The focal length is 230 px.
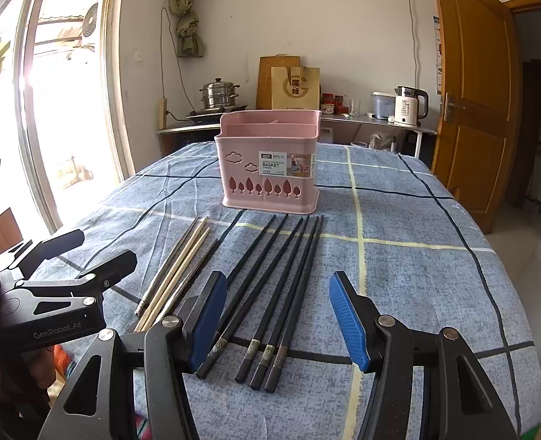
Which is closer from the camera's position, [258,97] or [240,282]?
[240,282]

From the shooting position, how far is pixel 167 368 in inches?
2.05

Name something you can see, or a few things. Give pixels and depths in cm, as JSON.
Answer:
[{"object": "worktop", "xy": [409, 267], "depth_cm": 21.5}, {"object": "pink basket", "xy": [271, 177], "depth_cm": 31.4}]

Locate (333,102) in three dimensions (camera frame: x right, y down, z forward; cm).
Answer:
(43.6, -82.3, 141.8)

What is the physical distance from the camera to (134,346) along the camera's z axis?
0.063m

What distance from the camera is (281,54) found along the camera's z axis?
1.387 meters

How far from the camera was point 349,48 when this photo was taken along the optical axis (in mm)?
1234

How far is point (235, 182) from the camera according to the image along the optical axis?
33.5 cm

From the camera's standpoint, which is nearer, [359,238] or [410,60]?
[359,238]

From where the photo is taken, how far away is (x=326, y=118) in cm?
119.5

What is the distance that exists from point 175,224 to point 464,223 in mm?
445

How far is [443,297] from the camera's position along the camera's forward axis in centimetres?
17.3

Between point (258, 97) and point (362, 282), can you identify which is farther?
point (258, 97)

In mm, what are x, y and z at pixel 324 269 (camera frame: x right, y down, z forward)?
(55, 50, 228)

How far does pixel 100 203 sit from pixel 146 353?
1.596 ft

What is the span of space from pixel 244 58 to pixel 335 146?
54.82 inches

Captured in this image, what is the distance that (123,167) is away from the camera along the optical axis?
4.253 ft

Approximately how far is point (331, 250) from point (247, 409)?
0.184 m
